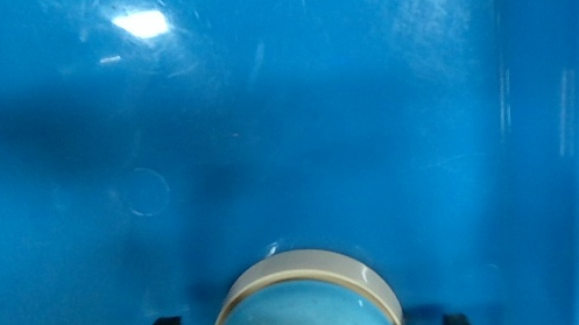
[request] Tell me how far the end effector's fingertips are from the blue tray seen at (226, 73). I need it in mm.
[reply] Something like 94 millimeters.
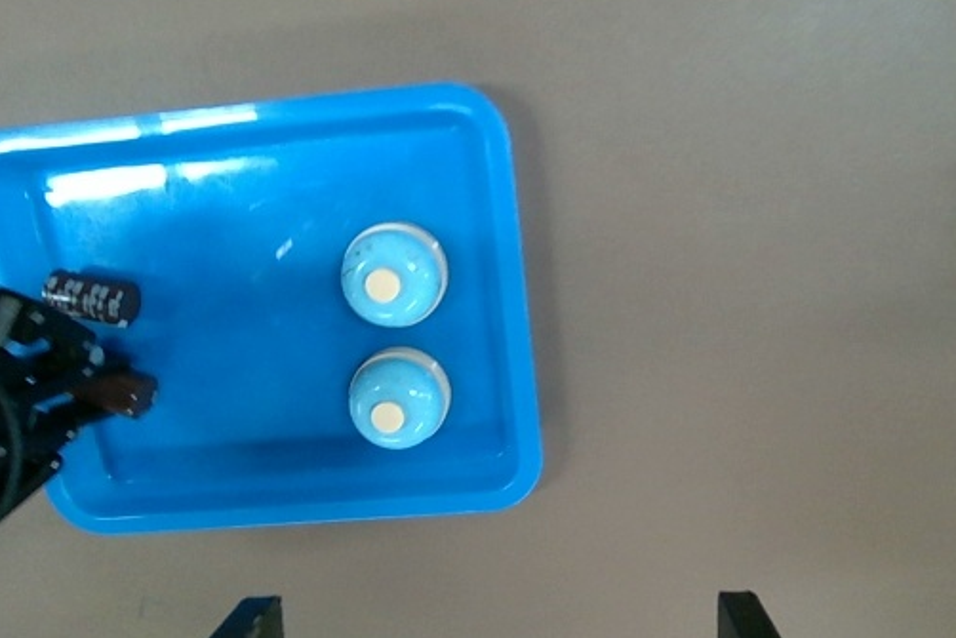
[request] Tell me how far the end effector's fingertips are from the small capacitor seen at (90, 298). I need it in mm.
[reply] Something like 401 millimeters.
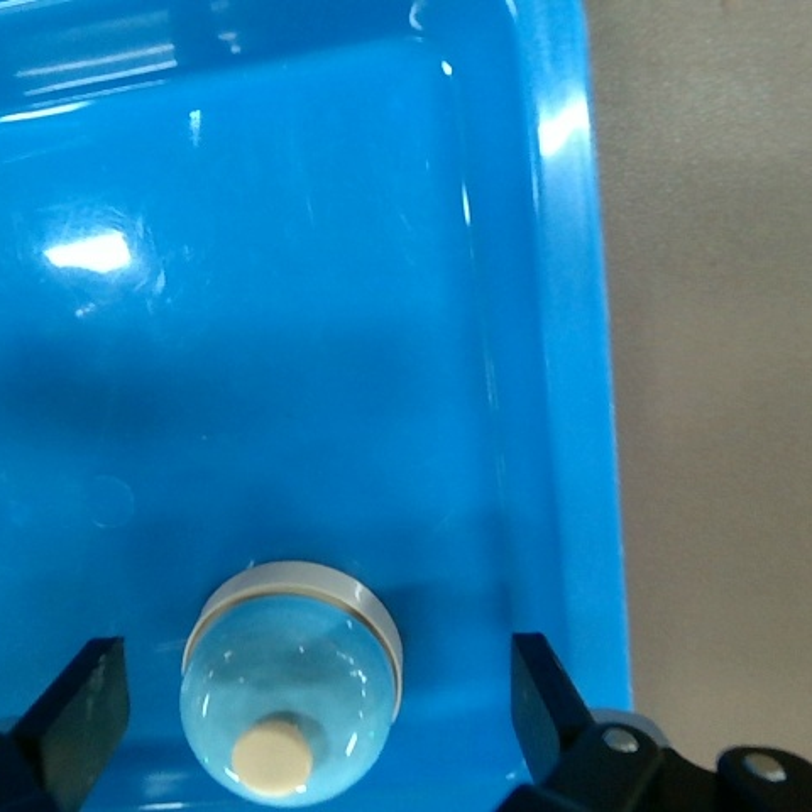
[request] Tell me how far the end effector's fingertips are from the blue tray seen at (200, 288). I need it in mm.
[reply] Something like 98 millimeters.
